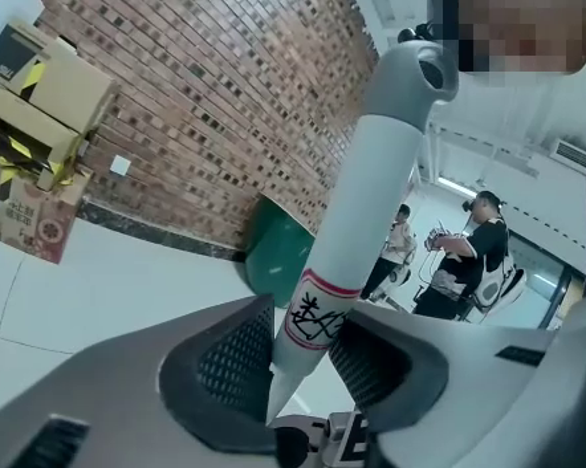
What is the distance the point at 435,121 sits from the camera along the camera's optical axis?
2306 millimetres

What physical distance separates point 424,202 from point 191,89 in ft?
15.486

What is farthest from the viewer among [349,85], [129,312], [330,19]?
[349,85]

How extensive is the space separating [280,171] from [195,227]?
799 mm

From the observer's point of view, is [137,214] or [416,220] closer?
[137,214]

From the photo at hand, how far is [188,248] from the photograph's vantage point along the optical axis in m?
1.441

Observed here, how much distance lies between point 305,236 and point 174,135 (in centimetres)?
100.5

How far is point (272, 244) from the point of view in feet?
4.482

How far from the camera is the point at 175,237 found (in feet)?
4.349

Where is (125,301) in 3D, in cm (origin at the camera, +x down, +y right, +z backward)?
(33.5, -74.9, -75.8)

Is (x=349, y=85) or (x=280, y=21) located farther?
(x=349, y=85)

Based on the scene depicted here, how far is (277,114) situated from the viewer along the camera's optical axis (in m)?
1.273

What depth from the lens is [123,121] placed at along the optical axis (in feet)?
2.442

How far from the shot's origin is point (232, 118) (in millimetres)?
1105

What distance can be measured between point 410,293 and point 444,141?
305.8 centimetres

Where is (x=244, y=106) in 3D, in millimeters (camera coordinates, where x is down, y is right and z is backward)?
(-806, -321, -1099)

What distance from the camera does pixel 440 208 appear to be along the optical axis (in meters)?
3.765
